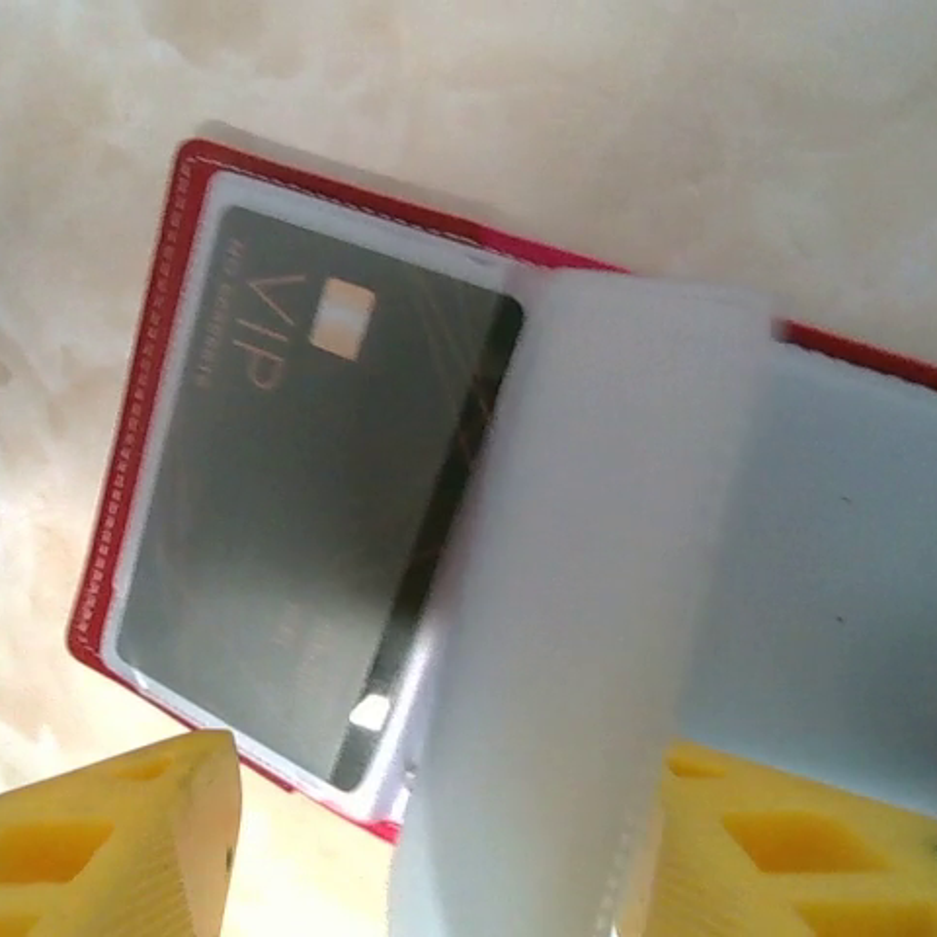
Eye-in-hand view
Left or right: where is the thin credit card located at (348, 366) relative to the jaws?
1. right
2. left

2

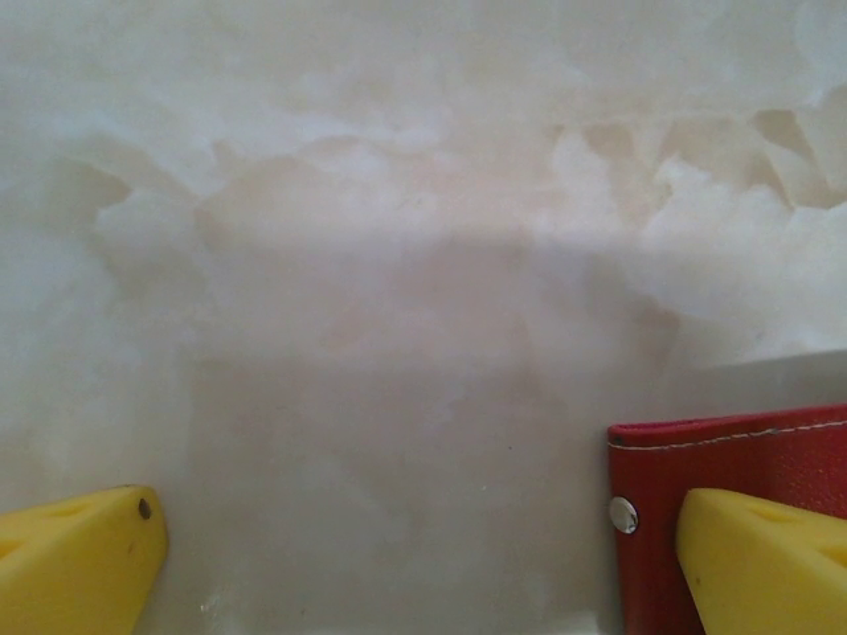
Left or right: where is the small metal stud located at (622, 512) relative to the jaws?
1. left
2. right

2

